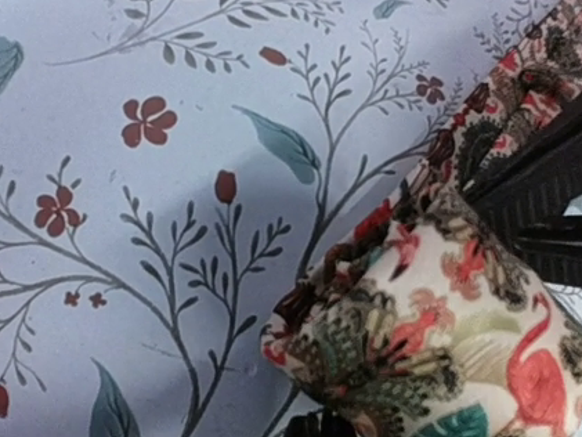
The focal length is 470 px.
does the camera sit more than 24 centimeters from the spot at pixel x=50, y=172 nope
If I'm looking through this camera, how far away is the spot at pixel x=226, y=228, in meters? 0.127
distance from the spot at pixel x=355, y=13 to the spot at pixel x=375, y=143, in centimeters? 5.6
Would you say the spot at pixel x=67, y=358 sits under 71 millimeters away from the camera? nope
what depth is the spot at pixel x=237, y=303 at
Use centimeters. 12.2
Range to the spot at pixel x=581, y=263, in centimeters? 10.4
